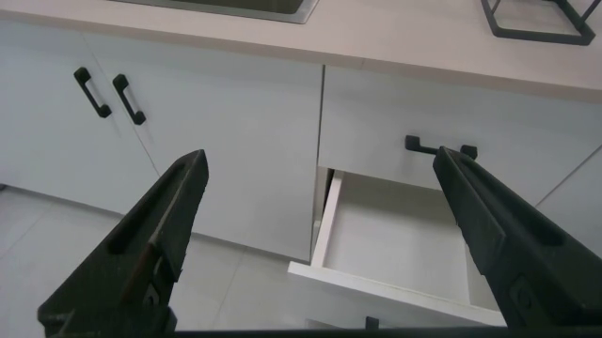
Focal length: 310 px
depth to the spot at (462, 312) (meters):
0.40
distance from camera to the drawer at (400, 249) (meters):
0.65
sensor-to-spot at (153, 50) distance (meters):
0.48
